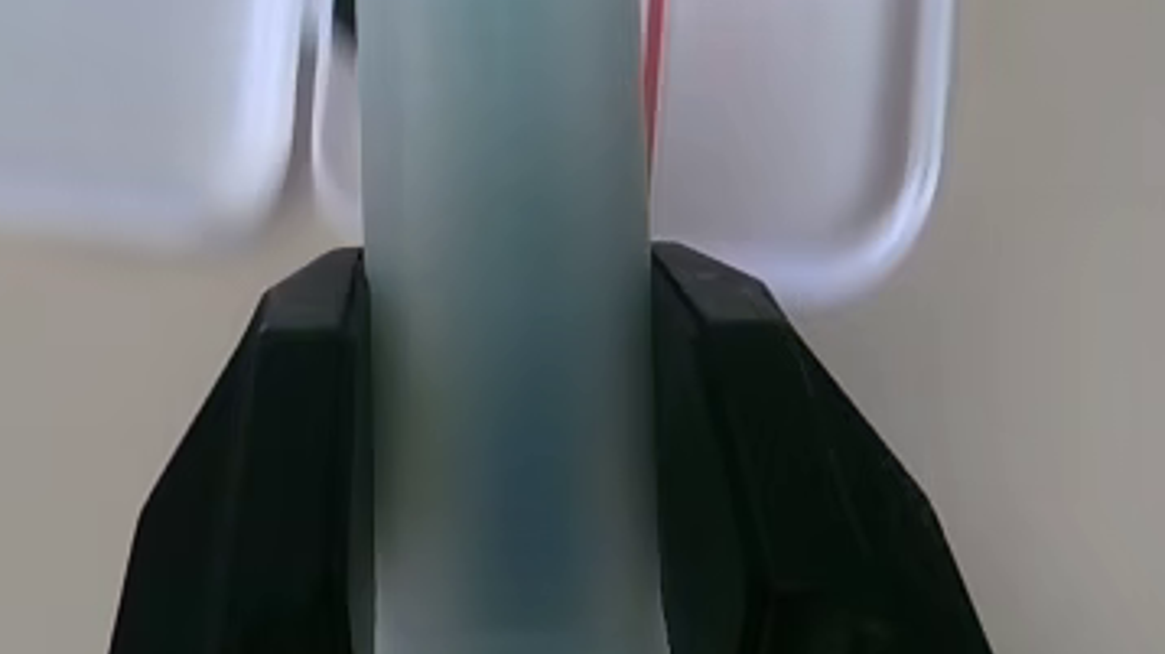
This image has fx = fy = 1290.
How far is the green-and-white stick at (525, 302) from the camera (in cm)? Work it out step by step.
Real size ≈ 2.3 cm
Edge pixels: (372, 310), (649, 297)
Apparent size = √((649 − 372)² + (310 − 297)²) = 277 px
Depth = focal length × real size / apparent size = 1290 × 2.3 / 277 = 10.7 cm
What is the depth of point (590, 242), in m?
0.11
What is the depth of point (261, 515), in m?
0.08
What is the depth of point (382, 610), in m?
0.10
